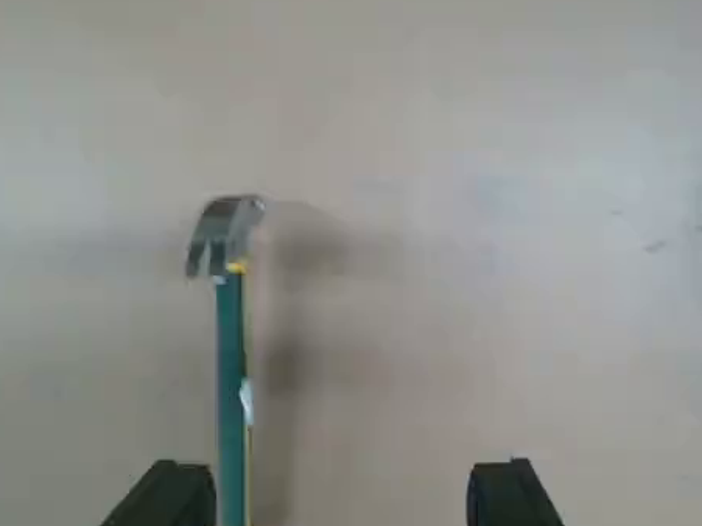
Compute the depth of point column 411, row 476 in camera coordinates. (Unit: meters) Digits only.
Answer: 0.449
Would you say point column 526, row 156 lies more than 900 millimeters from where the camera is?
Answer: No.
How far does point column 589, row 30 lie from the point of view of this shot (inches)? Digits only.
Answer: 16.3
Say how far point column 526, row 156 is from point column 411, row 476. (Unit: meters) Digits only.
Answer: 0.252
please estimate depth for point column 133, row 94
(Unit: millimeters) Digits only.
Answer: 452
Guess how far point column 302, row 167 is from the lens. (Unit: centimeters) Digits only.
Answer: 44.2
